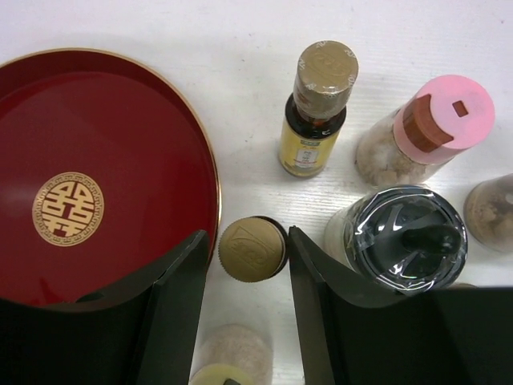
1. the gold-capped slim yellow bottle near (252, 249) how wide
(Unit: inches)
1.1 inches.
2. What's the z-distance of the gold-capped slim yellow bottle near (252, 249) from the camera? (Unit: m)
0.132 meters.
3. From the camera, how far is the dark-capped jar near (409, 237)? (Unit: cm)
15.7 centimeters.
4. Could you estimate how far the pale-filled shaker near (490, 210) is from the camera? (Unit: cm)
24.6 centimeters.
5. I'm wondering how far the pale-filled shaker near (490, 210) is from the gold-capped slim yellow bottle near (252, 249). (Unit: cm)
21.9 centimeters.
